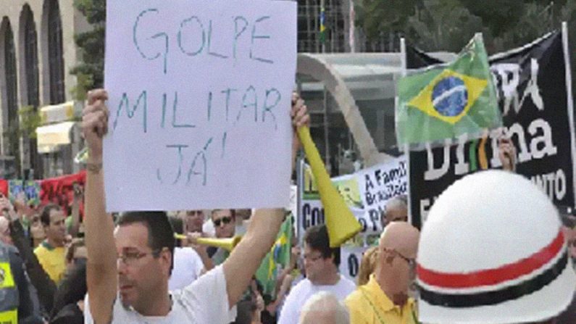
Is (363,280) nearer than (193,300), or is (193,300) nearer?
(193,300)

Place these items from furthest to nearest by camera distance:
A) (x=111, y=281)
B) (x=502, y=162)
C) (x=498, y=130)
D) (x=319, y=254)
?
(x=319, y=254)
(x=498, y=130)
(x=502, y=162)
(x=111, y=281)

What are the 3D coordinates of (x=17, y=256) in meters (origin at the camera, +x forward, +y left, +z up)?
(6.83, 1.33, -0.47)

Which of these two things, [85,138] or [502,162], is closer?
[85,138]

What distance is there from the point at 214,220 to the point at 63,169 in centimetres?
5621

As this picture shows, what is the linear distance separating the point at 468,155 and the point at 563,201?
0.59 m

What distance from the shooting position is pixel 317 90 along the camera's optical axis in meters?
25.9

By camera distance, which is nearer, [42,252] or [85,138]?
[85,138]

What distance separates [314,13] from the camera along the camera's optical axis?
5741 centimetres

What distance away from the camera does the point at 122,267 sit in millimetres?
3852

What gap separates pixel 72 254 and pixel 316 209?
2918 millimetres

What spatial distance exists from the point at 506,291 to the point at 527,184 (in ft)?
0.63

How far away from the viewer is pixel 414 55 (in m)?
7.12

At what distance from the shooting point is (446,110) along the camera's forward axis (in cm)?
632

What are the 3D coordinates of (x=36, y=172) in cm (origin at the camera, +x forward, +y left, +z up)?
(7250, 1319, -53)

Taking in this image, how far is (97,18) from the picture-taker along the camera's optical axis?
51062 millimetres

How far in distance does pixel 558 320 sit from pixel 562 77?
16.1 feet

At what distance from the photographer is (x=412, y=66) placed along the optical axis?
7.17 m

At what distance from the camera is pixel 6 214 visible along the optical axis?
8102mm

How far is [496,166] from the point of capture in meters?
6.20

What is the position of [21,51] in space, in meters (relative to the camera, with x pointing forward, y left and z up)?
(72.50, 13.98, 5.78)

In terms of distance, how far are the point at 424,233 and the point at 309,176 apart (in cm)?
867

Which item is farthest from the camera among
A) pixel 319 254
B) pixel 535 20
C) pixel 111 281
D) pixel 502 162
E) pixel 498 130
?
pixel 535 20
